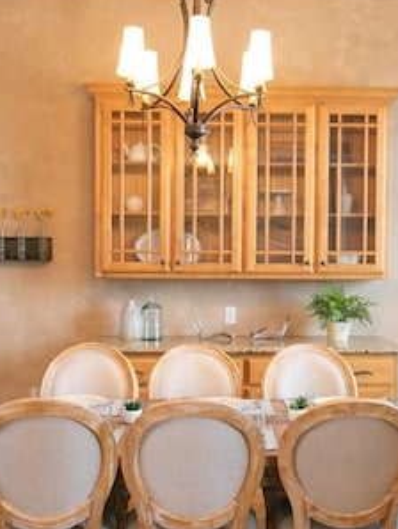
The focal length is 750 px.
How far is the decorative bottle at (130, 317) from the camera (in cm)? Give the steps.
Edges: (131, 298), (131, 340)
Actual size: about 25.7 cm
Apparent size = 340 - 298 = 42 px
Distance from the camera = focal length * actual size / apparent size = 750 * 25.7 / 42 = 458.9 cm
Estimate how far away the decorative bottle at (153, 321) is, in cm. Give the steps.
Edges: (151, 294), (151, 342)
Actual size: about 29.2 cm
Apparent size = 342 - 294 = 48 px
Distance from the camera = focal length * actual size / apparent size = 750 * 29.2 / 48 = 456.2 cm
